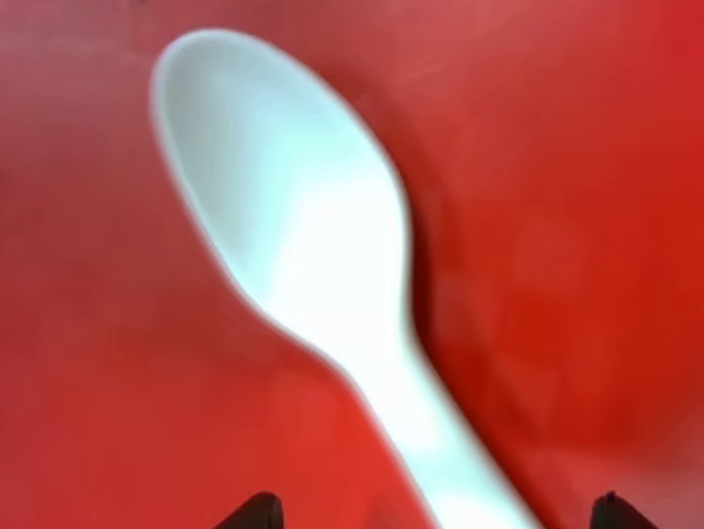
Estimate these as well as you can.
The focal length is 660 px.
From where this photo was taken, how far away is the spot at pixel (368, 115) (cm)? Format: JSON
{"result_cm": 11.3}
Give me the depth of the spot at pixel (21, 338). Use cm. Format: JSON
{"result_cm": 14.4}
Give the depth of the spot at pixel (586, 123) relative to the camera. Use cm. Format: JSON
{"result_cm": 10.1}
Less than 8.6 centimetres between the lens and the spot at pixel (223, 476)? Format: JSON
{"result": false}
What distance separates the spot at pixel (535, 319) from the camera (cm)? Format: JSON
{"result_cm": 10.8}
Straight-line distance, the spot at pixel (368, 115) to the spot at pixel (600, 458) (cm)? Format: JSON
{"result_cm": 7.0}
